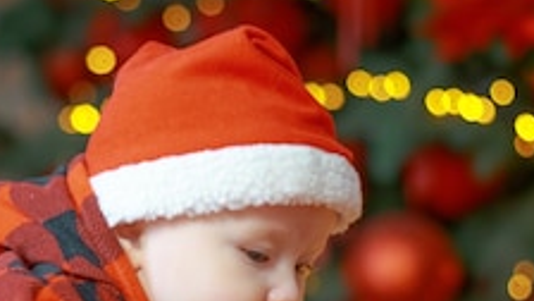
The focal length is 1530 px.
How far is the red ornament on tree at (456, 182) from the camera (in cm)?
244.3
